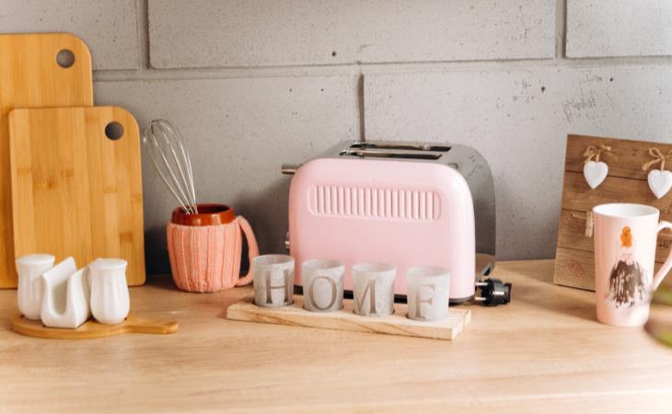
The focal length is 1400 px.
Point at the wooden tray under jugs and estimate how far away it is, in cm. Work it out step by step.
Pixel: (93, 328)
Edges: (14, 328), (178, 325)
Size in the image = √((178 - 14)² + (328 - 325)²) = 164 px
Actual size ≈ 20.9 cm
Depth = focal length · actual size / size in the image = 1400 · 20.9 / 164 = 178.4 cm
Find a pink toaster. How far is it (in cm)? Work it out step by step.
Pixel: (396, 211)
Edges: (289, 201), (493, 218)
Size in the image = √((493 - 289)² + (218 - 201)²) = 205 px
Actual size ≈ 27.1 cm
Depth = focal length · actual size / size in the image = 1400 · 27.1 / 205 = 185.1 cm
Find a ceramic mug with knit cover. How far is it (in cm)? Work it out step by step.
Pixel: (209, 248)
Edges: (203, 204), (214, 291)
Size in the image = √((214 - 203)² + (291 - 204)²) = 88 px
Actual size ≈ 12.1 cm
Depth = focal length · actual size / size in the image = 1400 · 12.1 / 88 = 192.5 cm
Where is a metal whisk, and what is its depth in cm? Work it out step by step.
Pixel: (171, 162)
Edges: (154, 120), (193, 213)
Size in the image = √((193 - 154)² + (213 - 120)²) = 101 px
Actual size ≈ 14.9 cm
Depth = focal length · actual size / size in the image = 1400 · 14.9 / 101 = 206.5 cm
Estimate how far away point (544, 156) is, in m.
2.084
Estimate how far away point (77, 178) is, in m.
1.984
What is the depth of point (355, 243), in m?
1.857
